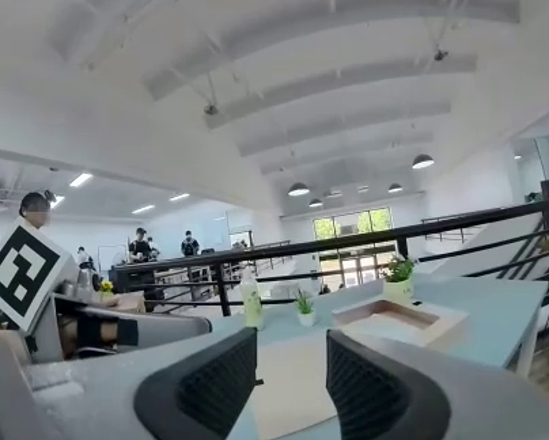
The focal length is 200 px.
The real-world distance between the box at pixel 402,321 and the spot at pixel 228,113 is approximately 4.31 metres.
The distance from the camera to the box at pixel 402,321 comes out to 0.50 metres.
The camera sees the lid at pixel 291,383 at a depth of 0.35 metres.
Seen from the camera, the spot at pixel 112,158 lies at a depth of 2.24 metres.
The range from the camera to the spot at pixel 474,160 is 3.22 metres.
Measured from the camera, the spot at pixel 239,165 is 5.35 metres away.
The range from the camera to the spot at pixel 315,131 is 4.66 metres.
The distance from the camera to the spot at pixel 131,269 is 2.28 metres.
